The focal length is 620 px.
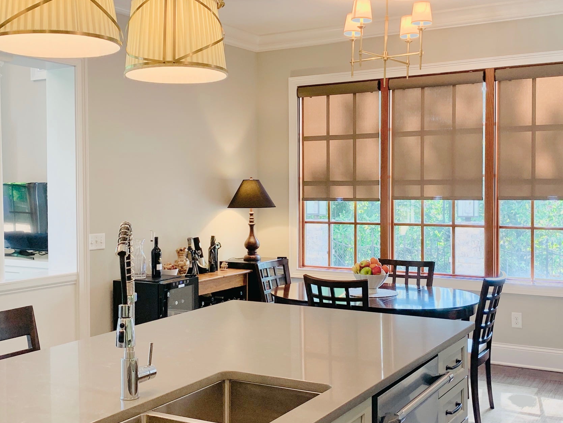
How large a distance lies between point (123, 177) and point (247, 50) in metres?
2.00

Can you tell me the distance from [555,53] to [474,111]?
2.42ft

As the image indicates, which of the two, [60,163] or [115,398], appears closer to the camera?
[115,398]

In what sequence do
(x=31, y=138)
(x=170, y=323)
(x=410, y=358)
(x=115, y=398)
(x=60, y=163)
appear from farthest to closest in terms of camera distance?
(x=31, y=138) → (x=60, y=163) → (x=170, y=323) → (x=410, y=358) → (x=115, y=398)

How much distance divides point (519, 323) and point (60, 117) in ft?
12.5

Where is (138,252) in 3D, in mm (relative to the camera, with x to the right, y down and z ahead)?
(-1051, 302, 4625)

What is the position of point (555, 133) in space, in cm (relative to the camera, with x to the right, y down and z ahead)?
(212, -60, 473)

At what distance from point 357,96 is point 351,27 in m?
1.57

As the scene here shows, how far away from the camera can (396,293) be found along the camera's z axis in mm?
3957

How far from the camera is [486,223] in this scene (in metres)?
5.03

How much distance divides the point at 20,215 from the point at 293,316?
10.5 ft

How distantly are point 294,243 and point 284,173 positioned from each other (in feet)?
2.24

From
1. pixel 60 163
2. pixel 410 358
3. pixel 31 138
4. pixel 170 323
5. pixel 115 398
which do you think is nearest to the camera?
pixel 115 398

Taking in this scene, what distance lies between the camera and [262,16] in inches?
205

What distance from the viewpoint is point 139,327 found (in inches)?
94.8

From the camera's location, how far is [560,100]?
15.5 ft

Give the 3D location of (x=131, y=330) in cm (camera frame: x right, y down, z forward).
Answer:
(-36, 29, 152)

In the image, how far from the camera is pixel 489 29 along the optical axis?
4942 millimetres

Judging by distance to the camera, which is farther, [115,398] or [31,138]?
[31,138]

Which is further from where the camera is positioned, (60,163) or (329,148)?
(329,148)

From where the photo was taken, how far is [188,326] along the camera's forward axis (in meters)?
2.37

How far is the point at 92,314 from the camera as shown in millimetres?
4434

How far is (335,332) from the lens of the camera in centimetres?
221
